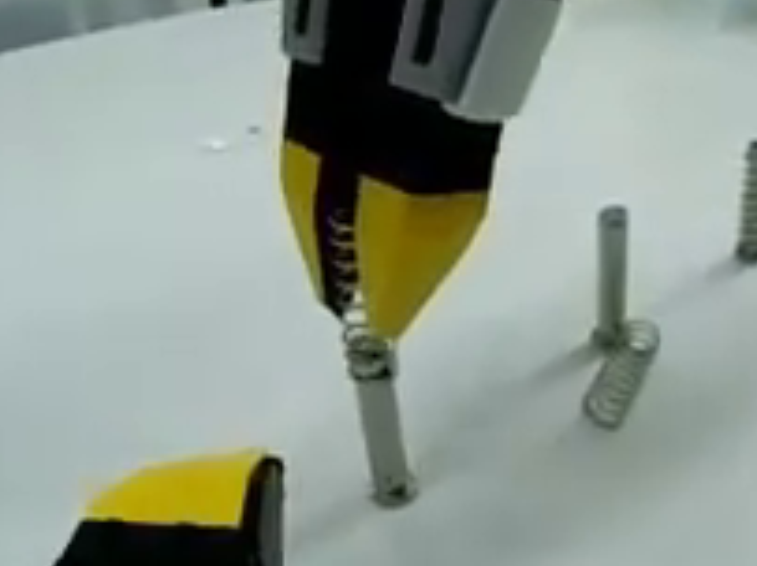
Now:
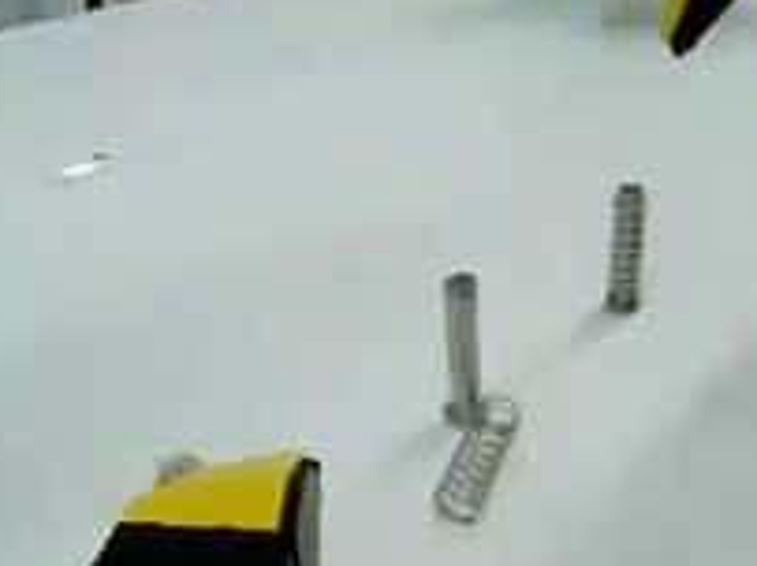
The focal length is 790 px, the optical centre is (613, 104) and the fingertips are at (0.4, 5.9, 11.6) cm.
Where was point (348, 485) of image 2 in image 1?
[503, 395]
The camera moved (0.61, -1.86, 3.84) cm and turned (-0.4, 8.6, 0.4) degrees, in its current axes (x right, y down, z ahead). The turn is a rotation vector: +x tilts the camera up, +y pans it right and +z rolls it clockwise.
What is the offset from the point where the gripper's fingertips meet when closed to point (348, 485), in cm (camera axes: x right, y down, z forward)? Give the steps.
In image 1: (503, 395)
Lens distortion: too large to triangulate
Depth by eye ≈ 22.7 cm
Right of the camera ≈ -8.7 cm
Down from the camera ≈ 12.5 cm
From the fingertips = (right, down, depth) − fingertips = (-8.7, 12.5, 22.7) − (0.4, 5.9, 11.6) = (-9.1, 6.6, 11.1) cm
Between the fingers? no
